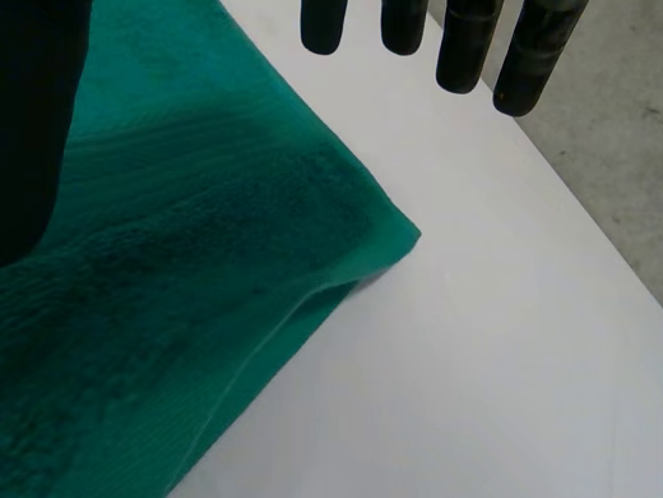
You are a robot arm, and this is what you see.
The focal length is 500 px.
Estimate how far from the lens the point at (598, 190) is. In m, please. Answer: It's about 0.573m away.
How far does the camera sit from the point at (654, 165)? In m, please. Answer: Close to 0.538m.
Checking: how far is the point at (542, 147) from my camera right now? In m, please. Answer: The camera is 0.581m from the point at (542, 147).
